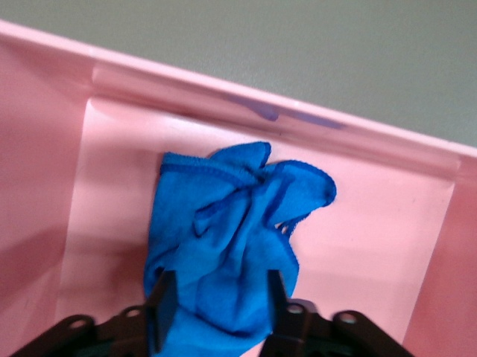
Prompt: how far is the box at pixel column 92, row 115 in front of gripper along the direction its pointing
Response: That'd be 42 mm.

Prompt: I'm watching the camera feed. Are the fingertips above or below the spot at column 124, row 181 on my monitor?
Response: In the camera image, the fingertips are below the spot at column 124, row 181.

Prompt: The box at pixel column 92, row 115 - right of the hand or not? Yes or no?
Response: No.

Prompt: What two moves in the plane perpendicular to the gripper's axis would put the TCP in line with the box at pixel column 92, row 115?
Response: Shift 89 mm to the left and 99 mm up.

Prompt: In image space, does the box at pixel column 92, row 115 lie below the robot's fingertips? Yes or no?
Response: No.

